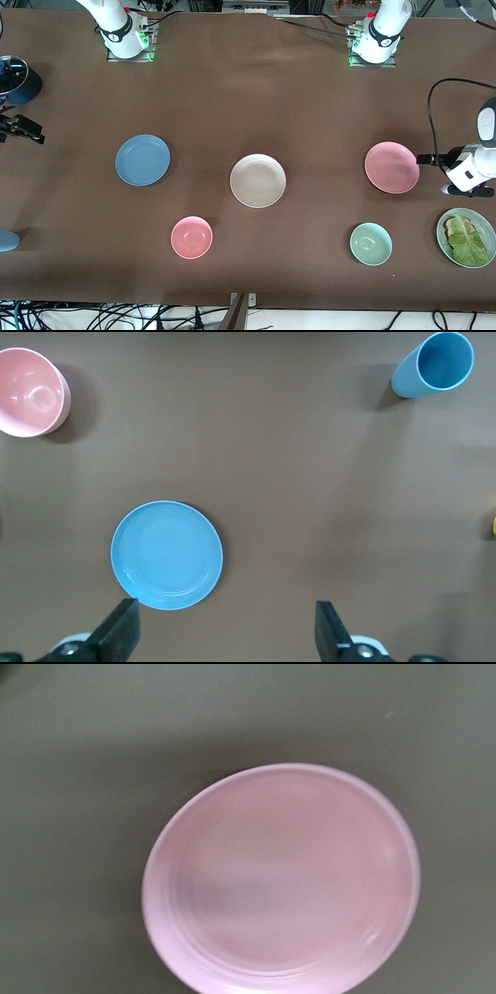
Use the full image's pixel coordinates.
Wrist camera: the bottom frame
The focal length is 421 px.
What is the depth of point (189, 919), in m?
0.328
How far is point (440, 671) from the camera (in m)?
0.270
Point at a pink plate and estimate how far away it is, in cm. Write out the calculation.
Position in the image: (282, 885)
Edges: (142, 887), (420, 887)
Size in the image = 420 - 142 = 278 px
Real size: about 19.8 cm
Depth = focal length * real size / size in the image = 421 * 19.8 / 278 = 30.0 cm
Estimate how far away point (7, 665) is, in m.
0.256
